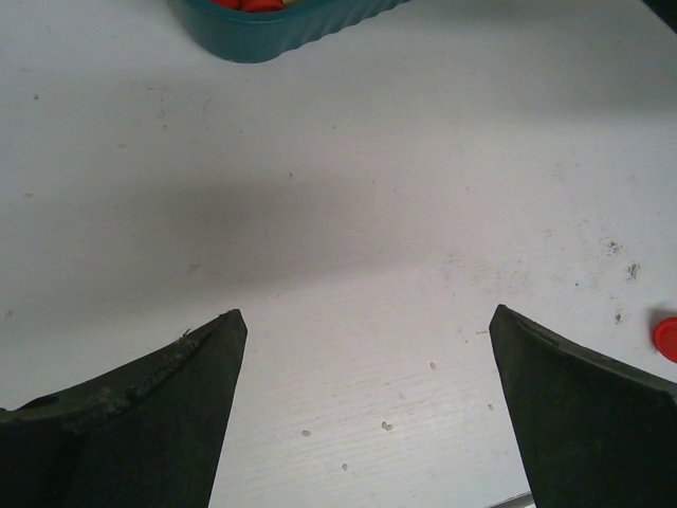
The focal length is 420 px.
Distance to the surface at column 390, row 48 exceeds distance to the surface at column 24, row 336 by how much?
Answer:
7.2 cm
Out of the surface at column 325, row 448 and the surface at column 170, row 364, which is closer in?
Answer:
the surface at column 170, row 364
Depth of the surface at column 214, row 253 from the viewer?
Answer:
25.2 cm
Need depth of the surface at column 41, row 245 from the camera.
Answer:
22.9 cm
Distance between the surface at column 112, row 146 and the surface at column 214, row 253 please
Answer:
8.6 cm
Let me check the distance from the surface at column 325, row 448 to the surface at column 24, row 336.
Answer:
18.3 cm
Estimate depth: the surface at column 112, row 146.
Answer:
24.3 cm
